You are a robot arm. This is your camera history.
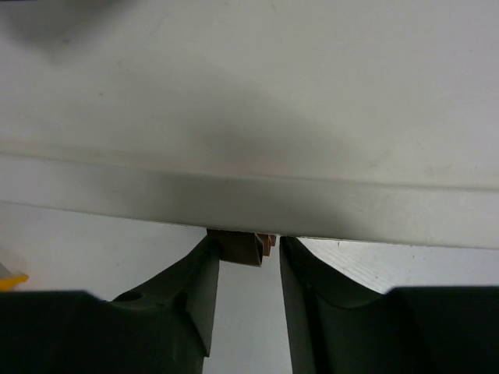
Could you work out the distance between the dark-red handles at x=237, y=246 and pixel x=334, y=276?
About 6.0 centimeters.
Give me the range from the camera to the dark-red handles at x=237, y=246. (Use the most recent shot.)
13.9 centimeters or so.
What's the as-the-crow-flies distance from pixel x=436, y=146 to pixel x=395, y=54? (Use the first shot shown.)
About 3.2 centimeters.
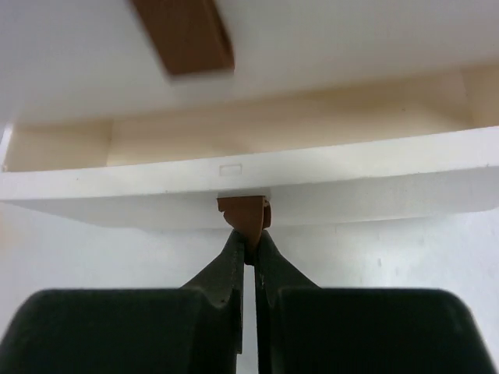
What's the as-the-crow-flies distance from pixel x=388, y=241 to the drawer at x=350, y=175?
About 15.3 centimeters.
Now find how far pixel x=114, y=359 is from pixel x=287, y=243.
Approximately 22.3 centimeters.
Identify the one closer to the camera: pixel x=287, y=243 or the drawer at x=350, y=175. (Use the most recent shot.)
The drawer at x=350, y=175 is in front.
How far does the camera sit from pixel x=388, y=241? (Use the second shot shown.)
Depth: 23.0 centimeters.
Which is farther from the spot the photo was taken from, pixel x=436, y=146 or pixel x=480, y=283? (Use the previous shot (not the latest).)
pixel x=480, y=283
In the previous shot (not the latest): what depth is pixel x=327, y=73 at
Approximately 9.8 centimeters.
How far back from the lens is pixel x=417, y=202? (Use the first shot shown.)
Looks like 8.6 centimeters.
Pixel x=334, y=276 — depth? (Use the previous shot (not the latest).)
Looks like 8.7 centimeters.
